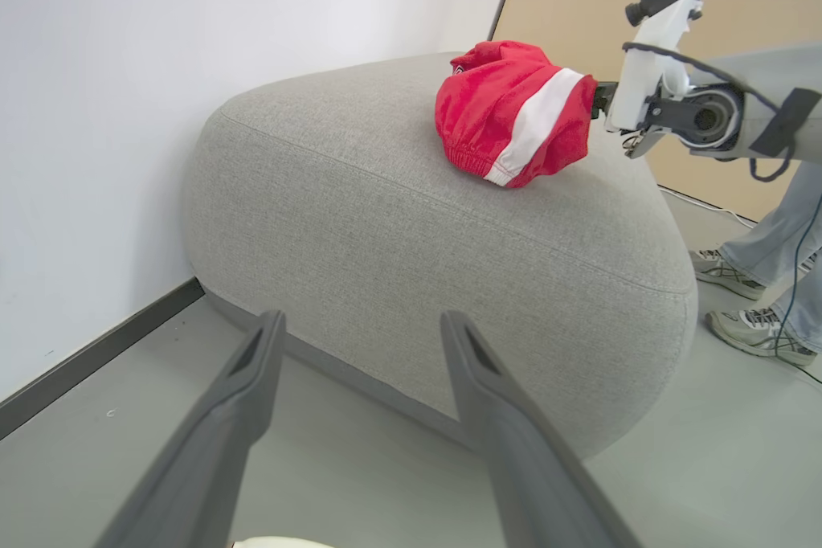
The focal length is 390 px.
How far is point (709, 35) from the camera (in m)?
1.373
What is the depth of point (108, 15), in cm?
32.8
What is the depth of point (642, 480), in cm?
54.2
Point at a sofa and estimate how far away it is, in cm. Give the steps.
Location: (419, 229)
Edges: (208, 120), (682, 361)
Apparent size = sqrt((682 - 208)**2 + (361 - 120)**2) = 532 px
True size ~ 51.6 cm
Distance from the camera = focal length * true size / apparent size = 390 * 51.6 / 532 = 37.8 cm
